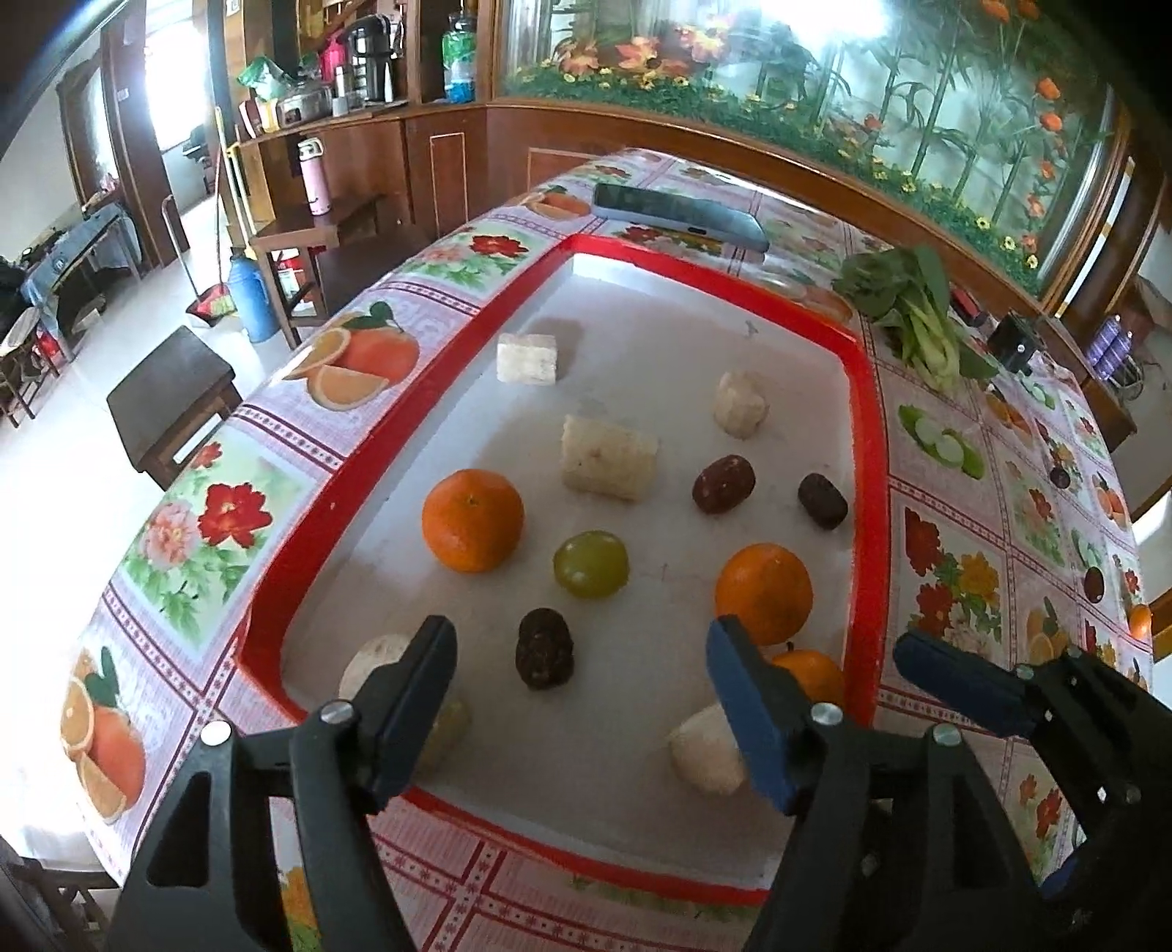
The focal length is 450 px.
### If fog creeps into the image from the top edge, which of the phone or the green fruit at (x=592, y=567) is swallowed first?
[A] the phone
[B] the green fruit
[A] the phone

### If a flash went off at the camera, which object would its light reach last, the green fruit at (x=592, y=567) or the phone?
[A] the phone
[B] the green fruit
[A] the phone

### If a depth map placed the green fruit at (x=592, y=567) at the distance where the phone really is, would the mapped distance for the green fruit at (x=592, y=567) be too high or too low?
[A] too low
[B] too high
[B] too high

